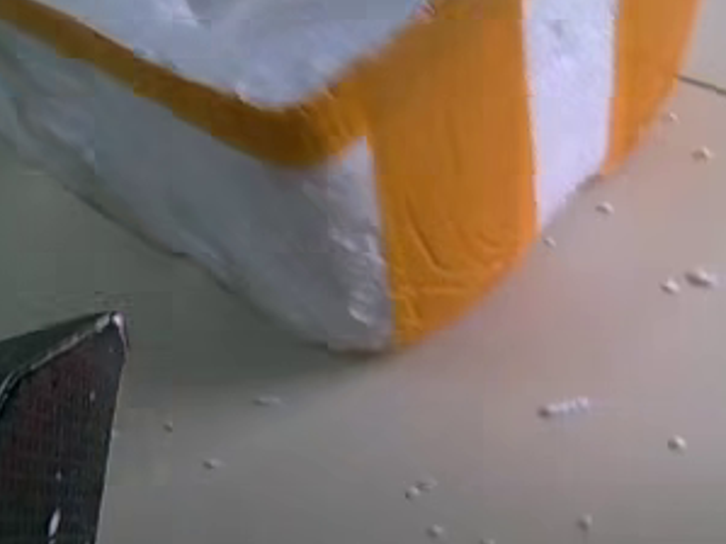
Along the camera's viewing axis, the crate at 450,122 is 20.7 centimetres out.
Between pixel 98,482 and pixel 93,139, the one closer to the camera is pixel 98,482.
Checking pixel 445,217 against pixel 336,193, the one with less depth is pixel 336,193.
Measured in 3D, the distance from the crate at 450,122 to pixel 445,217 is 2.6 centimetres.
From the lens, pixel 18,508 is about 7.0 centimetres away.
